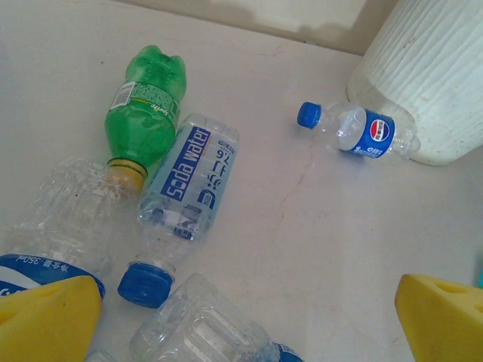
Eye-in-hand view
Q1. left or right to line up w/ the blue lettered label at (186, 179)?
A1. From what I can see, left.

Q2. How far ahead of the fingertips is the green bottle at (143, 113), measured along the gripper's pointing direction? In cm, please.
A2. Roughly 17.3 cm ahead of the tips.

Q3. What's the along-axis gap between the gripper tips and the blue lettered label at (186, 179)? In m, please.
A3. Something like 0.128 m.

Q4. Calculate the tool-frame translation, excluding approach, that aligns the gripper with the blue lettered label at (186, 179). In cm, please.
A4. It's 4.3 cm left and 2.2 cm down.

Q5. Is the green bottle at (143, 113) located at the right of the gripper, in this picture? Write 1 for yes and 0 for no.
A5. 0

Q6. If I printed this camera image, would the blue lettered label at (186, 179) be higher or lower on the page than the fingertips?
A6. The blue lettered label at (186, 179) is higher in the camera image.

